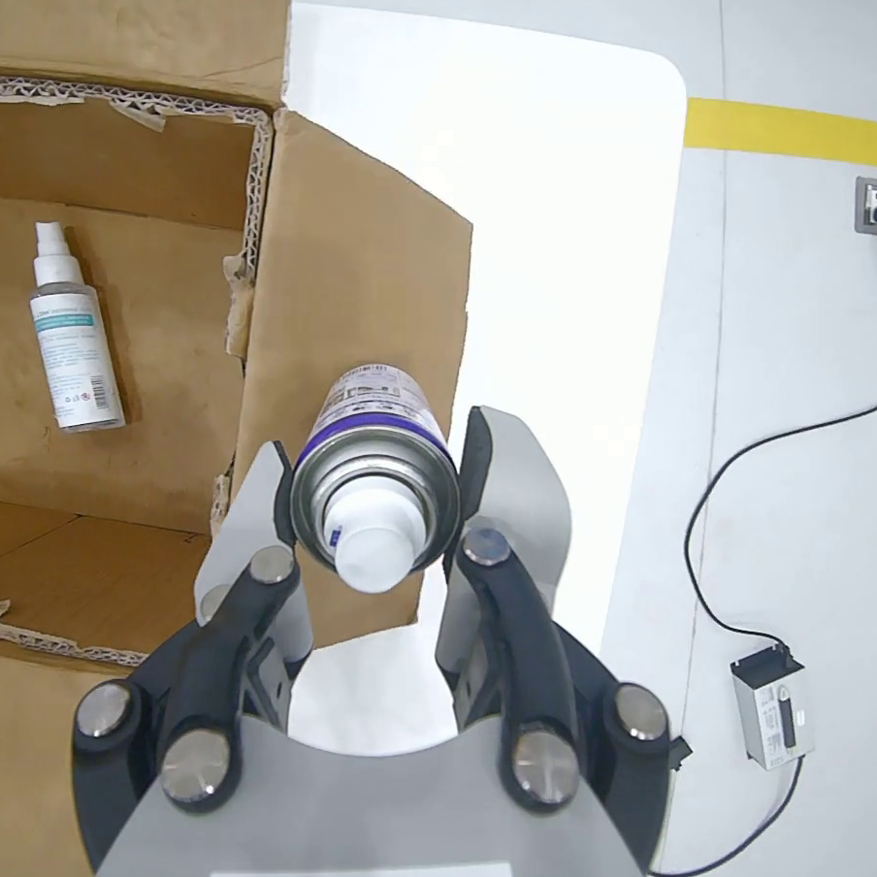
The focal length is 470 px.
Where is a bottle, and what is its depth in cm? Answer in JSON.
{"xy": [68, 319], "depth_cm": 30.2}
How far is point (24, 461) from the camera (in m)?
0.34
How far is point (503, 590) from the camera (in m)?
0.08
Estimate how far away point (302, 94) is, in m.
0.33
